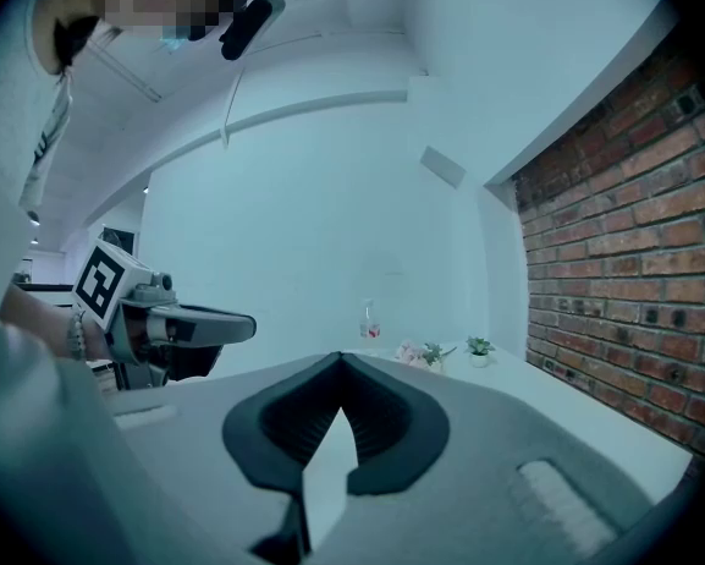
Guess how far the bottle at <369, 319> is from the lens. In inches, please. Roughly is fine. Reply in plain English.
The estimated depth of the bottle at <369, 319> from the camera is 23in.
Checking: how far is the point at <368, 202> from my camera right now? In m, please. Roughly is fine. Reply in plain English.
Along the camera's viewing axis, the point at <368, 202> is 0.85m out.
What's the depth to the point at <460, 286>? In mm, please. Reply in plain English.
In camera coordinates, the point at <460, 286> has a depth of 814mm.
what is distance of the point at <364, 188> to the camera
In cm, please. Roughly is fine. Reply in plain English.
The point at <364, 188> sits 85cm from the camera.
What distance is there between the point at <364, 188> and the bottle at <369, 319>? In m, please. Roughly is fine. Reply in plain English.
The straight-line distance between the point at <364, 188> and the bottle at <369, 319> is 0.64m.
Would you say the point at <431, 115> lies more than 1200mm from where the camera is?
no
